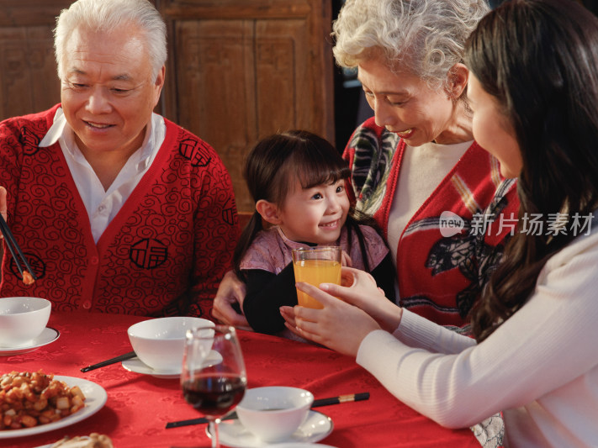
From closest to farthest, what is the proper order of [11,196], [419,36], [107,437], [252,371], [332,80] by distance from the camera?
[107,437]
[252,371]
[419,36]
[11,196]
[332,80]

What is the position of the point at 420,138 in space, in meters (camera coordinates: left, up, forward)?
(-0.32, 0.23, 1.87)

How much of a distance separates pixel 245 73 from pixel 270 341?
220 cm

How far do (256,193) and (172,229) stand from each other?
0.28 meters

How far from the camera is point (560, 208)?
1.22 meters

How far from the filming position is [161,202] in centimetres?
210

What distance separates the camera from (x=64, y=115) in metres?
2.12

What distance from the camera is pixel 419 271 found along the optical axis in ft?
6.18

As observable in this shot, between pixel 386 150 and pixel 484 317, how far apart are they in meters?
0.91

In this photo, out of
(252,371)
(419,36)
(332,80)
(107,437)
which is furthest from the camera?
(332,80)

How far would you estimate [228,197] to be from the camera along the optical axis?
2.20 m

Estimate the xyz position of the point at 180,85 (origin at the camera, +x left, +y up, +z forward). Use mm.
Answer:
(600, 702, 3590)

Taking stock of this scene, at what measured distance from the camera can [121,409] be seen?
1.18 meters

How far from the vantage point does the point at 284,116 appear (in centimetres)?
346

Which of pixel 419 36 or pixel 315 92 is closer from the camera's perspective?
pixel 419 36

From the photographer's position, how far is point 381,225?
2013 mm

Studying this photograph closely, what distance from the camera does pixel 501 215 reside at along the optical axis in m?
1.74

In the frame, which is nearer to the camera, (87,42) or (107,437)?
(107,437)

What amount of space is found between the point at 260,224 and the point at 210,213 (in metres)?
0.18

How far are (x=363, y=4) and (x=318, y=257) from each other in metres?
0.70

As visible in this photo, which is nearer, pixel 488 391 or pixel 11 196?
pixel 488 391

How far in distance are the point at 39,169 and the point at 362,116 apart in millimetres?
1851

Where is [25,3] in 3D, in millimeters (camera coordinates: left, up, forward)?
(1319, 1063, 3414)
